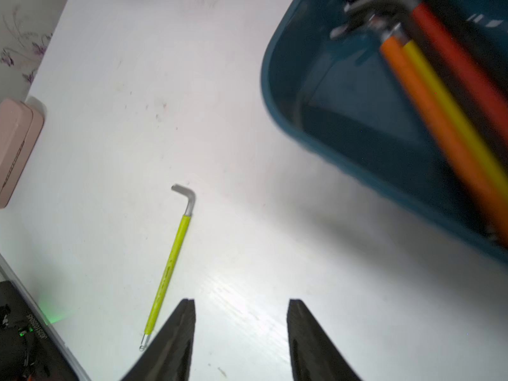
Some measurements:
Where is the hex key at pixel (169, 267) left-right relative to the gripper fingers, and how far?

left: 0.069 m

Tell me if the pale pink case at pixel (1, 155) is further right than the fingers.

no

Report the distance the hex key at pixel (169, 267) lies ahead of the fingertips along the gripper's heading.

0.102 m

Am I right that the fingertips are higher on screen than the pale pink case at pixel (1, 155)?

no

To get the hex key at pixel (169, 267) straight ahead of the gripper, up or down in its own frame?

down

